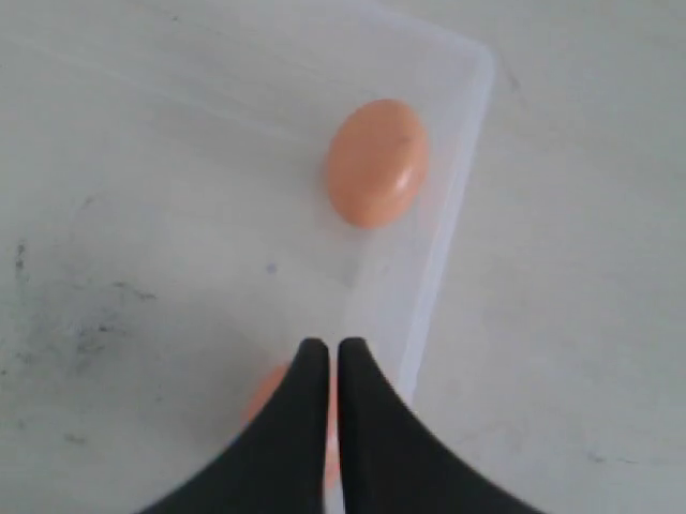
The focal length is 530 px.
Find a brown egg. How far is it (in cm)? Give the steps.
Pixel: (377, 161)
Edges: (377, 101), (377, 226)
Size in pixels = 226 - 101 = 125 px
Real size ~ 5.4 cm
Depth = focal length * real size / size in pixels = 530 * 5.4 / 125 = 22.9 cm
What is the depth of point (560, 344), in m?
0.25
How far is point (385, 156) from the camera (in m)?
0.21
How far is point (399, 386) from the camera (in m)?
0.24
